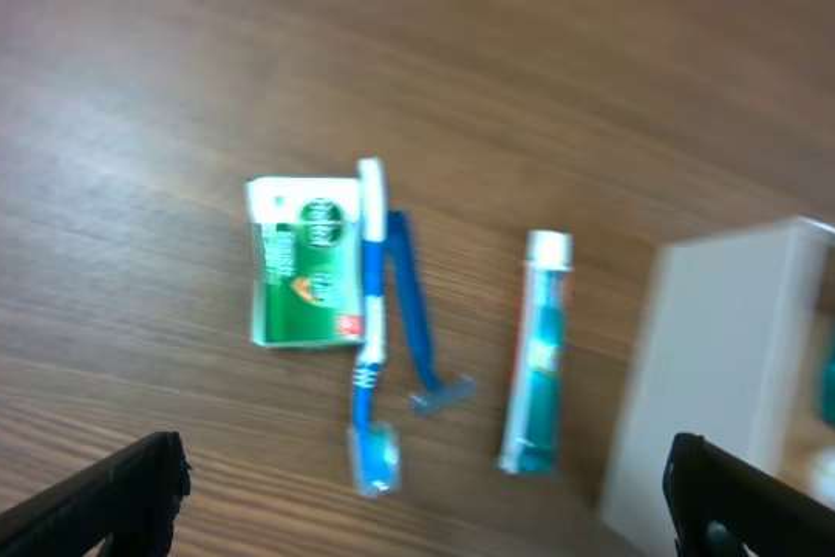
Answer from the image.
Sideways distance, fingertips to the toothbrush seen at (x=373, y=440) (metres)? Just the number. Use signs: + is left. +0.030
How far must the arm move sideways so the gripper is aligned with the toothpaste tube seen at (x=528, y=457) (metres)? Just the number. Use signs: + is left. -0.059
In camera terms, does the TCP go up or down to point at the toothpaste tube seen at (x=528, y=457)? down
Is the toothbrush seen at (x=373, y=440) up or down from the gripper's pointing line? down
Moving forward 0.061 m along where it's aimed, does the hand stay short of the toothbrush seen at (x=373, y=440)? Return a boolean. True
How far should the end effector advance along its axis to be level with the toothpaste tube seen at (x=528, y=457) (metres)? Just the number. 0.148
